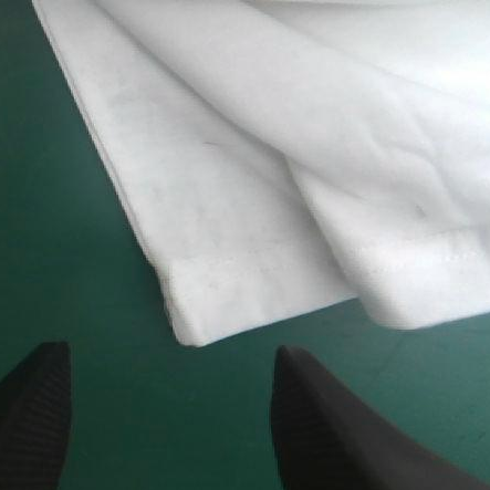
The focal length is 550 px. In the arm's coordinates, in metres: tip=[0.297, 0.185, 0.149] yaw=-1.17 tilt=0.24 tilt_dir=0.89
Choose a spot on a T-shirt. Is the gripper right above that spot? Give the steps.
T-shirt: pixel (189, 315)
Spot straight below the gripper: (189, 315)
Offset right in the image ≈ 0.000 m
Offset up in the image ≈ -0.001 m
Image right, in the arm's axes = (cos(yaw), sin(yaw)) = (cos(-1.17), sin(-1.17)) = (0.390, -0.921)
Image up, in the arm's axes = (-sin(yaw), cos(yaw)) = (0.921, 0.390)
Move = offset right * image right + offset up * image up = 0.000 * (0.390, -0.921) + (-0.001) * (0.921, 0.390) = (-0.001, 0.000) m
New position = tip + move = (0.297, 0.185) + (-0.001, 0.000) = (0.296, 0.185) m
Distance to move = sqrt((-0.001)^2 + 0.000^2) = 0.001 m
Lined up (within 0.02 m)? 0.001 < 0.02, so yes
